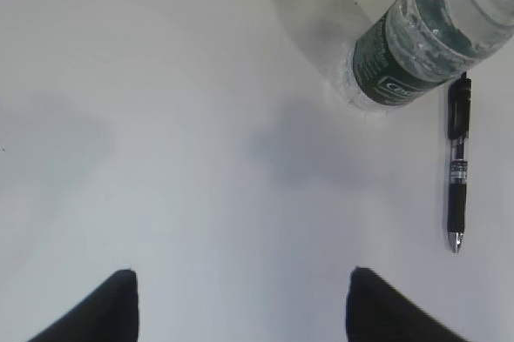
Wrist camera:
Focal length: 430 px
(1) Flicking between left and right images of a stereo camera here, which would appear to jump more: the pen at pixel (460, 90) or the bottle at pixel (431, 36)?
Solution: The bottle.
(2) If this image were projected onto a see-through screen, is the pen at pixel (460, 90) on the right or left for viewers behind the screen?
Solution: Left.
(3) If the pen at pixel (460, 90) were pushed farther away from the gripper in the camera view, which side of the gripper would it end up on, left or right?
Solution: Right.
